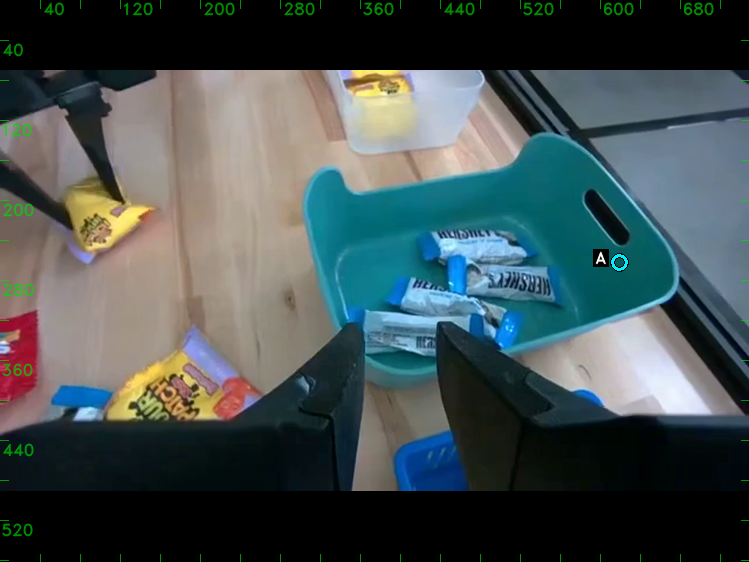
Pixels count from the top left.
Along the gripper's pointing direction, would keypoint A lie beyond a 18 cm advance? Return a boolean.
False
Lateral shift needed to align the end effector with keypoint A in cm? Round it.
Right: 15 cm.
